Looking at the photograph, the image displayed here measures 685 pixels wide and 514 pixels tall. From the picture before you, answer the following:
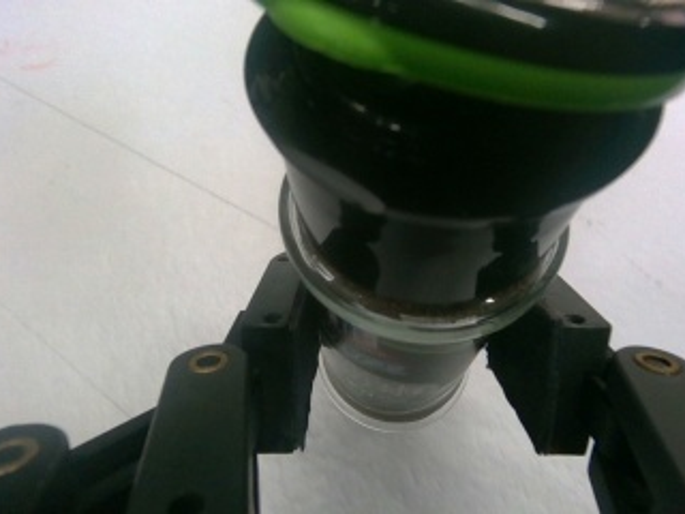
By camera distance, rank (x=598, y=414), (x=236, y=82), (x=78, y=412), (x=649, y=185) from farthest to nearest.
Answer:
(x=236, y=82) → (x=649, y=185) → (x=78, y=412) → (x=598, y=414)

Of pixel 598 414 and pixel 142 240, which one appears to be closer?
pixel 598 414

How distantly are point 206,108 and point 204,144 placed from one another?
0.029 meters

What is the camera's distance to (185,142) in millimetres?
244

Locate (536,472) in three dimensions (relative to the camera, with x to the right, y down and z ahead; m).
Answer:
(0.061, 0.068, 0.144)

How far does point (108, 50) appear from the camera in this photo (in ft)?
0.981

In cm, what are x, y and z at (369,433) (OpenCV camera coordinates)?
(0.9, 6.0, 15.6)

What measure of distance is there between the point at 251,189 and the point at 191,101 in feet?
0.261

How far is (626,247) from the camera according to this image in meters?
0.182

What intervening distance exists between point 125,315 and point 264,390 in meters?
0.143

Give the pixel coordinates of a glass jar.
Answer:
(412,266)

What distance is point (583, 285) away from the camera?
0.574ft

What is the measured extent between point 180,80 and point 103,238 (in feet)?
0.367

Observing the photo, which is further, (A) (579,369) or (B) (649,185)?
(B) (649,185)

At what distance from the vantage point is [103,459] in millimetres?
59

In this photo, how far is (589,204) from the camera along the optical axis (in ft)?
0.638

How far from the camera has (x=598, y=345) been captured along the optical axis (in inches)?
2.67

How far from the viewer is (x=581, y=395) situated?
0.227ft
